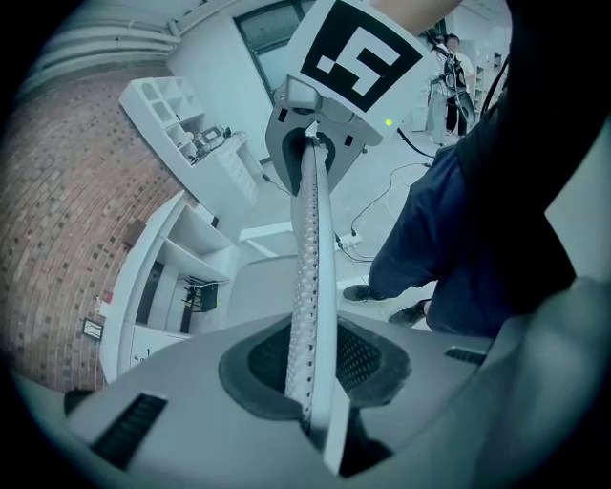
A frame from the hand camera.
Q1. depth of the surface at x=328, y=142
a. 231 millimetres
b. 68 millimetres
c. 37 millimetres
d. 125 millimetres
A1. d

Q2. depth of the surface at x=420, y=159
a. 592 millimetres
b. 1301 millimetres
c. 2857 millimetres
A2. b

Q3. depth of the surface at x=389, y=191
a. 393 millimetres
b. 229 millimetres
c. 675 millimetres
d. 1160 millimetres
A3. d

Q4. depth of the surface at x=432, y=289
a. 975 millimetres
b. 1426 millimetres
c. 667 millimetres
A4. c

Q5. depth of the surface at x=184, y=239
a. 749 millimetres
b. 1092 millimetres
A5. b

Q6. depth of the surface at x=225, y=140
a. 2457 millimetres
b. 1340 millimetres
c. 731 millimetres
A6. b

